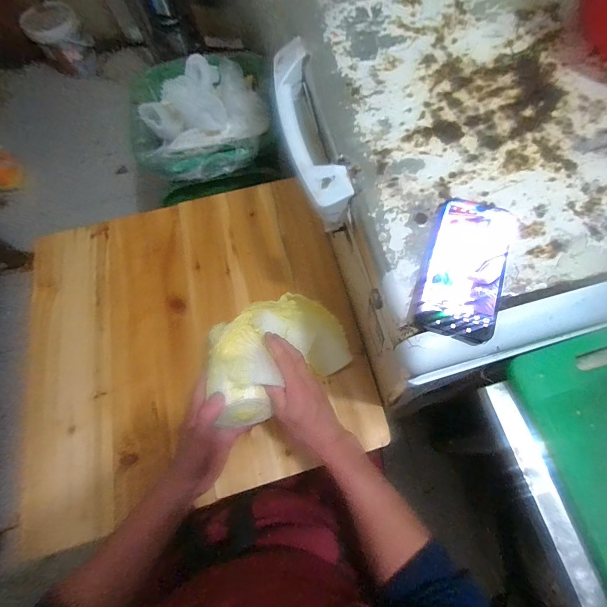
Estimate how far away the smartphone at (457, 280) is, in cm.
35.5
